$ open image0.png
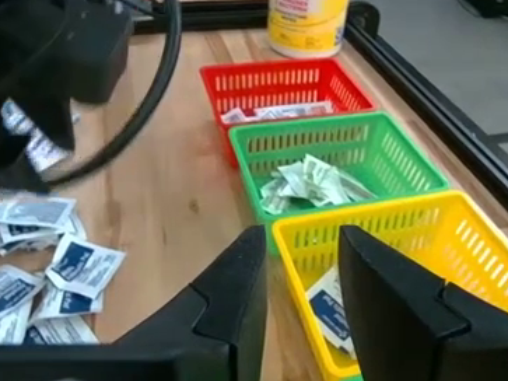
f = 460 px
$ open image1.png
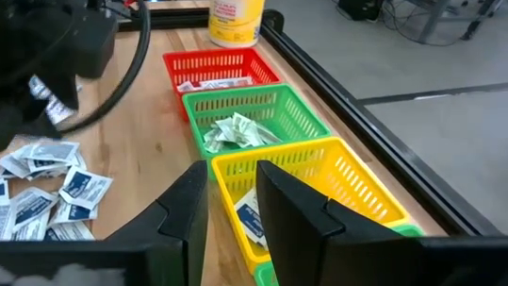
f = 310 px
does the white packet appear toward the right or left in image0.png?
left
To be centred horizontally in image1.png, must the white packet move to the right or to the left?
right
